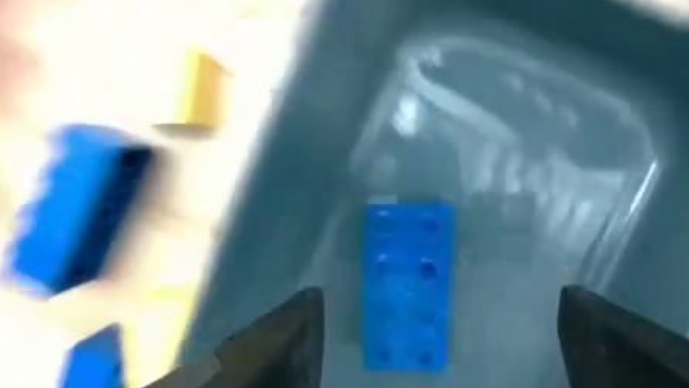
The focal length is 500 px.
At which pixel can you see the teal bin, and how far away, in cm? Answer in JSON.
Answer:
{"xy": [507, 99], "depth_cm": 19.4}

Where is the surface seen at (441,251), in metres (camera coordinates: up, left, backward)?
(-0.021, -0.036, -0.180)

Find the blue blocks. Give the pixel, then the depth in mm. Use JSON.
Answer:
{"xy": [76, 231], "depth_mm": 190}

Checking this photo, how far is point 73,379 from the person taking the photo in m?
0.196

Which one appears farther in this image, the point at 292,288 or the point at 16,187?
the point at 16,187

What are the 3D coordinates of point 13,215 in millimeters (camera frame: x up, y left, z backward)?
(-10, 144, -230)

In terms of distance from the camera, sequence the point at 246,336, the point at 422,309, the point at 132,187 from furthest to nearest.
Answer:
the point at 132,187, the point at 422,309, the point at 246,336

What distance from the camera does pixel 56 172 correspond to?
0.622 ft

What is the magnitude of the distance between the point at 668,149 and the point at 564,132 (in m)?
0.040

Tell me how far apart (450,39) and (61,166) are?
0.497 feet

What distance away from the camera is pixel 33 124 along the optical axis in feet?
0.740

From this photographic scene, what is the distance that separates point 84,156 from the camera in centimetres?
18.8

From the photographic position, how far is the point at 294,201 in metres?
0.166

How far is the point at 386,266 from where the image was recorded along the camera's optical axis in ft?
0.600

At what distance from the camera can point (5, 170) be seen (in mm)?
229

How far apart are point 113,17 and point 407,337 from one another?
0.574ft

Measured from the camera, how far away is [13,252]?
193 millimetres

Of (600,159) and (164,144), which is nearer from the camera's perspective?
(600,159)

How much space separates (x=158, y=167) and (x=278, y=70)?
0.066 metres
